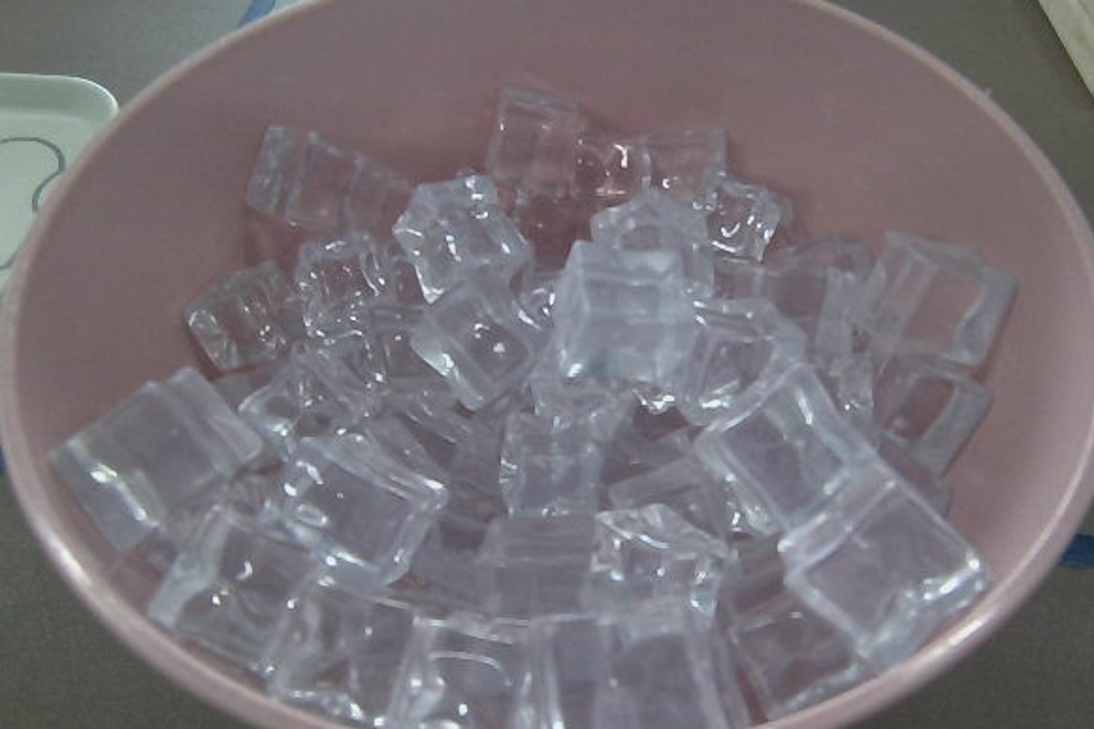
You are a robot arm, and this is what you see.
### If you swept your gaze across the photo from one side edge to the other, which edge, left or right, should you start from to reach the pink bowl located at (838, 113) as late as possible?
left

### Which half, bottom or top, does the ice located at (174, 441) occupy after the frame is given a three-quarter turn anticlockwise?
top

